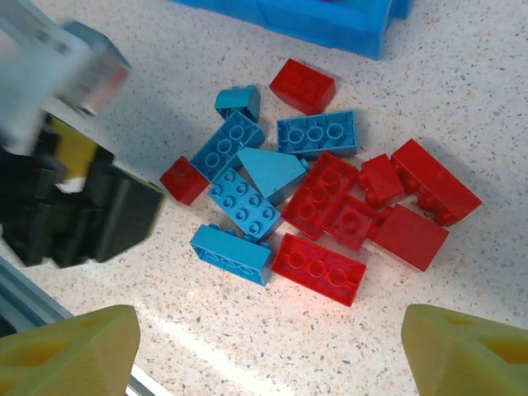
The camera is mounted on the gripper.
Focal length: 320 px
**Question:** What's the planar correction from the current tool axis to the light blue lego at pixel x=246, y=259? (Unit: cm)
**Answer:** 1.6 left; 7.4 down

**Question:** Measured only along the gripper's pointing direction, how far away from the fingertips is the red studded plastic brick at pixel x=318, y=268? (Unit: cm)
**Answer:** 12.3

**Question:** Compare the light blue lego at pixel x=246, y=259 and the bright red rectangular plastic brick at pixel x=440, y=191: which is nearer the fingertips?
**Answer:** light blue lego

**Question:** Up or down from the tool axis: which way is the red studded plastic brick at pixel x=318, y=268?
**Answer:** down

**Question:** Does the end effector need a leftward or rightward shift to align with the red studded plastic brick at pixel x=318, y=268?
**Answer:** right

